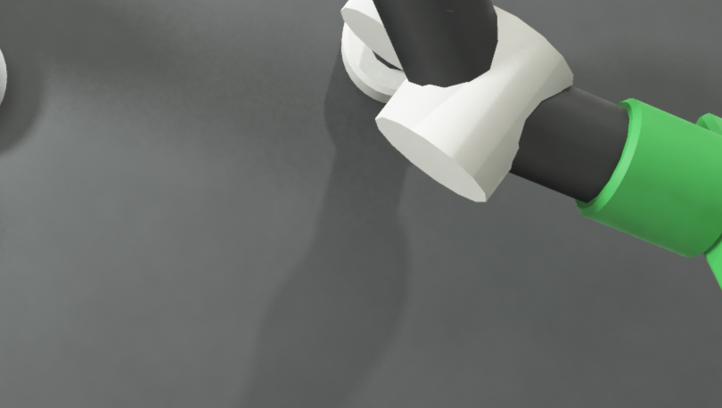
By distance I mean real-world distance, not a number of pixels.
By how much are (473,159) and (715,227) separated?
124mm

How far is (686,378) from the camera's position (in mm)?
836

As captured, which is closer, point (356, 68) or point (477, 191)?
point (477, 191)

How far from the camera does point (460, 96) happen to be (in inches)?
20.60

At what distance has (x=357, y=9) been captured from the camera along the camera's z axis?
708mm

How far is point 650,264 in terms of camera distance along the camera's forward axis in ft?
2.776

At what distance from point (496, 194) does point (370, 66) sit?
0.133 meters

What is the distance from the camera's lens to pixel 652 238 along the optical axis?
0.563 metres

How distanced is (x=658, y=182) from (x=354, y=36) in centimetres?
33.5

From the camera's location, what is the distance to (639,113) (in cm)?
54.7

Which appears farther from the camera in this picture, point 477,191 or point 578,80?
point 578,80

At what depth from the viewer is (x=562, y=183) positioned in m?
0.552

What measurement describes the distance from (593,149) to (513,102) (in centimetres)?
4.6

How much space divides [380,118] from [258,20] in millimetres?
335

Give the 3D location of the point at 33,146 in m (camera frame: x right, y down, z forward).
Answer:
(-0.238, -0.042, 0.834)

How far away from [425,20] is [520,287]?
1.208ft

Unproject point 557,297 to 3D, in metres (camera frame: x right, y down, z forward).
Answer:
(0.144, 0.068, 0.839)

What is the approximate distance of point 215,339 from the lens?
82.3 cm

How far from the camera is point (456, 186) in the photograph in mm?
563

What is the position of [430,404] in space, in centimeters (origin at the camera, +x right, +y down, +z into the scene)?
(5.0, 14.4, 82.4)
